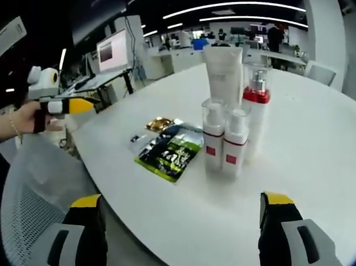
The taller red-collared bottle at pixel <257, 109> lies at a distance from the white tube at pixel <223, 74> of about 71 mm.
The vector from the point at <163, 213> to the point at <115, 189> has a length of 109 mm.
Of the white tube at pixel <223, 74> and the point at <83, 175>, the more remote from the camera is the point at <83, 175>.
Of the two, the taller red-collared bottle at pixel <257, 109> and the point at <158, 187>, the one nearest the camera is the taller red-collared bottle at pixel <257, 109>.
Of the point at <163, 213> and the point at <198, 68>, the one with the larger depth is the point at <198, 68>.
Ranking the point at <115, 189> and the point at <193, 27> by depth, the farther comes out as the point at <193, 27>.
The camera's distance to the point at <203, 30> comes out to 4081 mm.
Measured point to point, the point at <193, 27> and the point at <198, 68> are 4787 mm apart.
